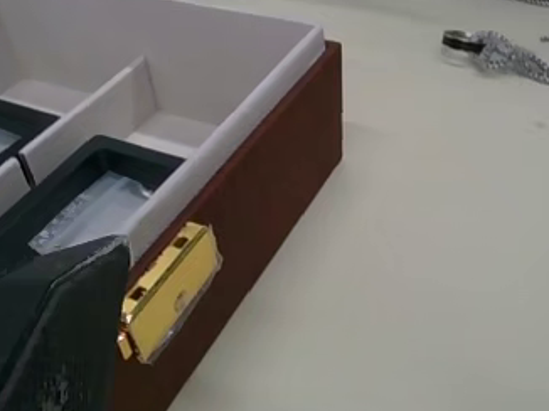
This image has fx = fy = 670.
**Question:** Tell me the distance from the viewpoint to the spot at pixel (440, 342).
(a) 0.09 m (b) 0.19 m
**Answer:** b

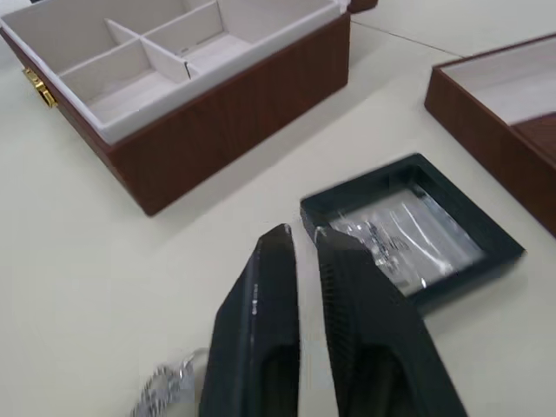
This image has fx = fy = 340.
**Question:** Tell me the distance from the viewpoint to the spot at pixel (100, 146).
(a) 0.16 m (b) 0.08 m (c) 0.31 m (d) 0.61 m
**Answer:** a

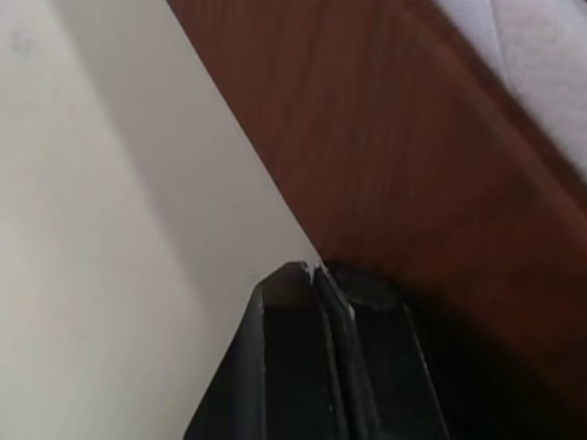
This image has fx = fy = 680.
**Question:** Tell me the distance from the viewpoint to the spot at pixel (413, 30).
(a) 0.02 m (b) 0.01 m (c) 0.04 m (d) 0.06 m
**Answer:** d

